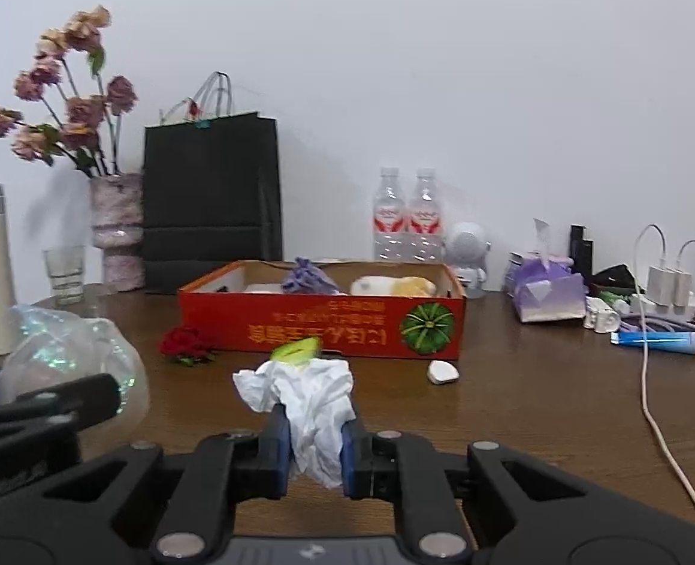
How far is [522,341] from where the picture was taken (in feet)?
1.756

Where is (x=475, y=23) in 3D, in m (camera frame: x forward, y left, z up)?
(0.728, -0.252, 0.496)

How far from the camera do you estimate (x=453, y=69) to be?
29.68 inches

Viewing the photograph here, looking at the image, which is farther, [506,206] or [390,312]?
[506,206]

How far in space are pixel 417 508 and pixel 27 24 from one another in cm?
138.8

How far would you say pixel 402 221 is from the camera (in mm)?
776

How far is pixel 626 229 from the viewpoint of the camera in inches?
30.07

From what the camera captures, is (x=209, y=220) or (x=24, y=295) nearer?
(x=209, y=220)

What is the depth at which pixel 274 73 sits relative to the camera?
800 mm

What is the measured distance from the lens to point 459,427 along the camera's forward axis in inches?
13.22

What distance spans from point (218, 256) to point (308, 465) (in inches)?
27.12

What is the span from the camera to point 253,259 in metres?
0.755

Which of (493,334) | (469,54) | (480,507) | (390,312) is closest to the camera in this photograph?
(480,507)

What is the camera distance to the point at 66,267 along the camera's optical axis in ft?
2.351

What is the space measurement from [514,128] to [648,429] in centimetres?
61.5

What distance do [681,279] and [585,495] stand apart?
2.401 feet

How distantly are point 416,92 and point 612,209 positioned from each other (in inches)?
17.41

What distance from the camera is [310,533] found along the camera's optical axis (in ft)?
0.723

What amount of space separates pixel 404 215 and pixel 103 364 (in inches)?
26.02

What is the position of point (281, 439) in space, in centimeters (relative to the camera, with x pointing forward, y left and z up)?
(10.0, 1.5, -3.7)

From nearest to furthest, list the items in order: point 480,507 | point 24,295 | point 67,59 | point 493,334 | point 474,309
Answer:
1. point 480,507
2. point 493,334
3. point 474,309
4. point 67,59
5. point 24,295

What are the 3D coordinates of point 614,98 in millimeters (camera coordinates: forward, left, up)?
(714, -532, 369)

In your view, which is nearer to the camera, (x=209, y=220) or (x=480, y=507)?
(x=480, y=507)
